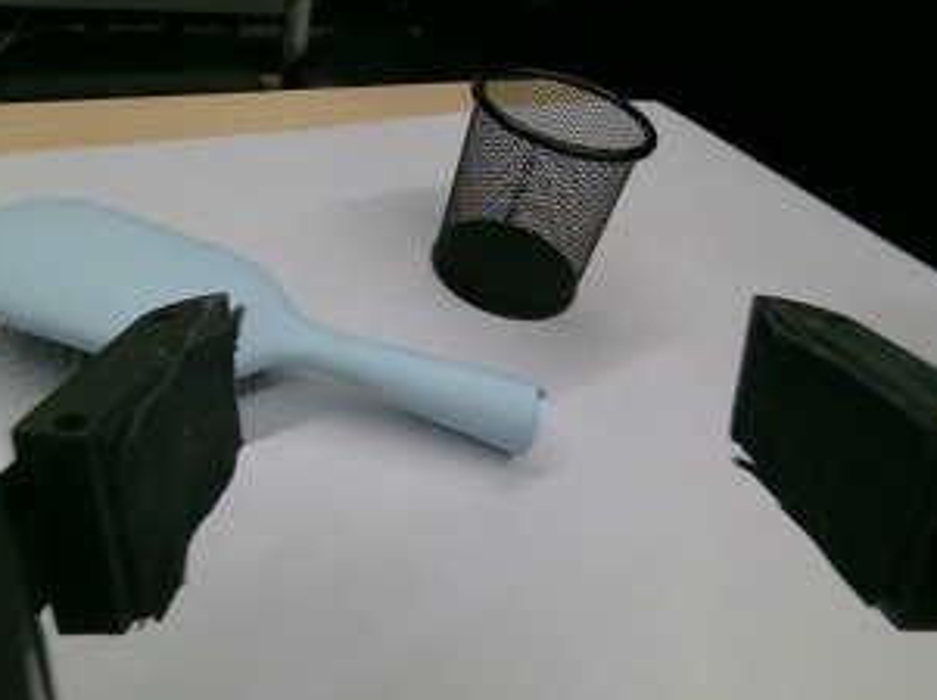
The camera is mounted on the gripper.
Prompt: what depth is the hairbrush near (66, 266) at
[metres] Digits only.
Response: 0.236

Prompt: Could a parallel gripper set to 0.03 meters close around the cup? (Y/N)
Response: N

Prompt: Find the distance between the cup and the camera. [metres] Digits only.
Response: 0.300

Prompt: How much does the cup measure along its longest side in metres? Digits only.
Response: 0.126

Prompt: how far away is the hairbrush near (66, 266) from the cup near (533, 178)
[metres] Digits only.
Response: 0.189

